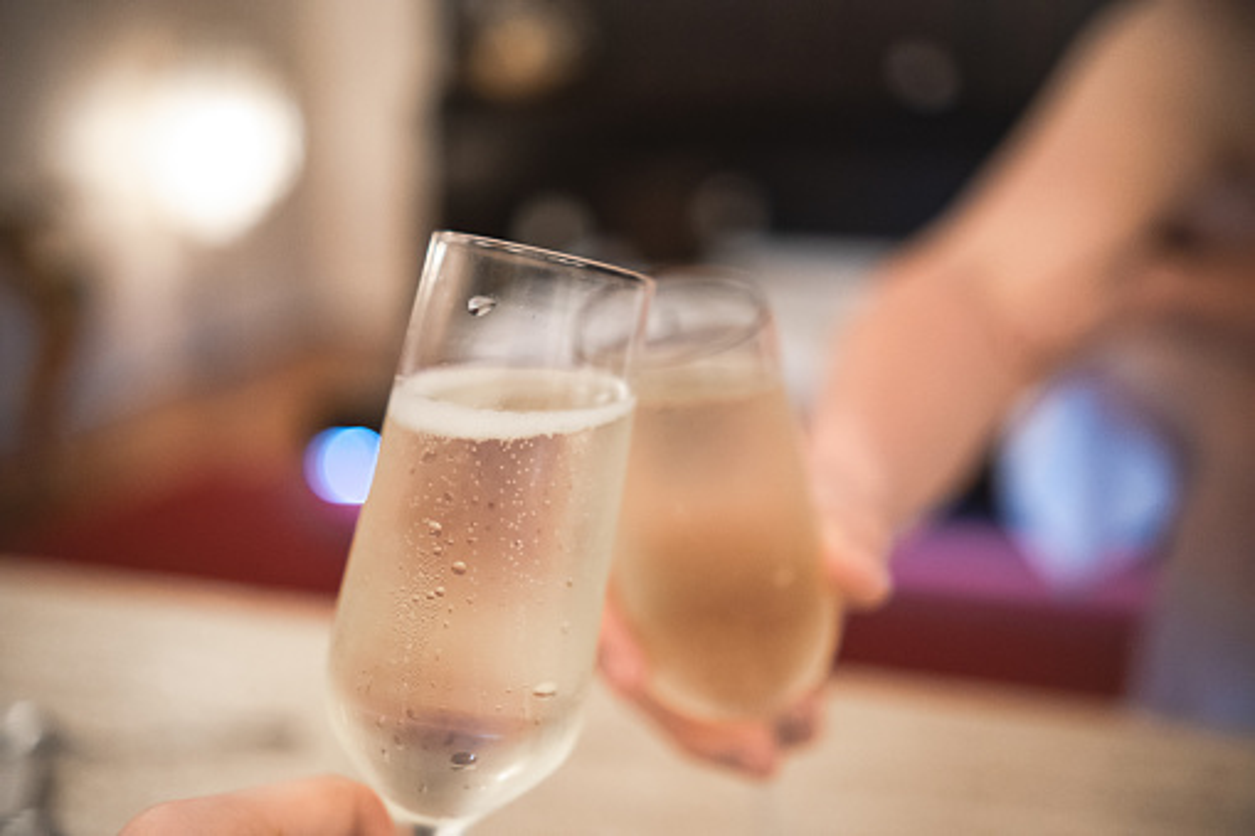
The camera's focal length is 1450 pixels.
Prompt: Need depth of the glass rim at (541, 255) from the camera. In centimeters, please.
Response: about 34.4 centimeters

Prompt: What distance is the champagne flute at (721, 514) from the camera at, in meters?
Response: about 0.395 meters

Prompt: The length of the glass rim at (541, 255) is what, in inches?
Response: about 2.1 inches

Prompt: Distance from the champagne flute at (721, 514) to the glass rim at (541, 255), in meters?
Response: about 0.095 meters

